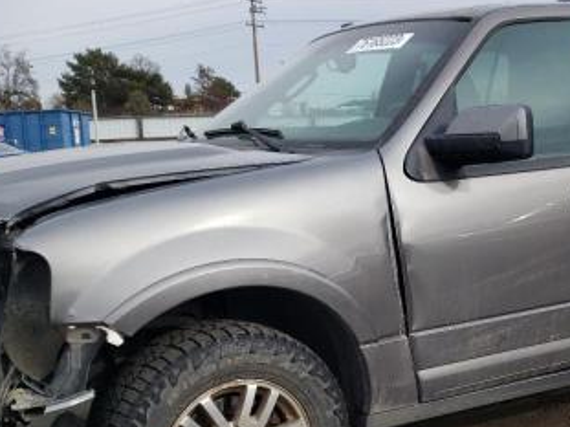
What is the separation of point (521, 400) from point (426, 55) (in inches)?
78.8

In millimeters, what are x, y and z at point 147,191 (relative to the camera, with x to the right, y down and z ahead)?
(-439, -67, 3151)

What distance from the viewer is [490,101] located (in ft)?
12.3

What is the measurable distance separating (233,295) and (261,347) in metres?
0.29

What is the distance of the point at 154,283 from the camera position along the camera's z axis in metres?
2.98

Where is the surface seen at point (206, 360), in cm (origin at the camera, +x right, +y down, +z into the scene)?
(-25, 47, 303)

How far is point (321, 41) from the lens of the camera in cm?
470

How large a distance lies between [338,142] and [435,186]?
437 millimetres

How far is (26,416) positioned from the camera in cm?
295

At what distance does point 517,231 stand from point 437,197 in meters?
0.37

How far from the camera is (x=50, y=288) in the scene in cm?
291

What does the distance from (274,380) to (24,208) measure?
3.12 ft

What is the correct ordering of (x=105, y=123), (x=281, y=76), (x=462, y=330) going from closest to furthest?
(x=462, y=330) < (x=281, y=76) < (x=105, y=123)

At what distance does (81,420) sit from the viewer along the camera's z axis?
9.53 feet

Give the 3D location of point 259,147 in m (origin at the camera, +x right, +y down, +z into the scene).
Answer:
(-0.10, -0.26, 3.85)

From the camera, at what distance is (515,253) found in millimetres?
3567

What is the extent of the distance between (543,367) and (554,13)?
1.48 meters

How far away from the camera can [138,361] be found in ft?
9.99

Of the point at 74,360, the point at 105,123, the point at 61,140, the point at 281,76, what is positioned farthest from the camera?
the point at 105,123

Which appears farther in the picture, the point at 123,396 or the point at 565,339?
the point at 565,339

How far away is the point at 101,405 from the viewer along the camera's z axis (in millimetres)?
3052

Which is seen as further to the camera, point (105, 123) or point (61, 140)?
point (105, 123)

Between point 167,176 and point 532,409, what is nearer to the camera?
point 167,176
